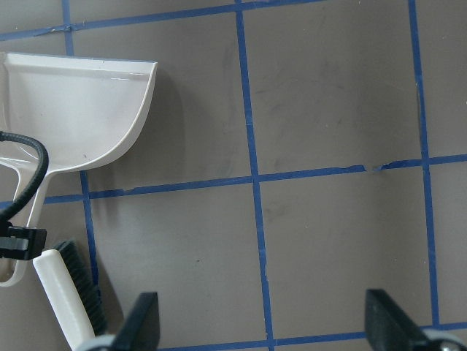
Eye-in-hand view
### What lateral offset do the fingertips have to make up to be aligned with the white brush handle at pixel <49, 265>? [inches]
left: 9.9

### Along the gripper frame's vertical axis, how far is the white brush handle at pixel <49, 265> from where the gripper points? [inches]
down: 3.2

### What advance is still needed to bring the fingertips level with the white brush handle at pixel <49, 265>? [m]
0.266

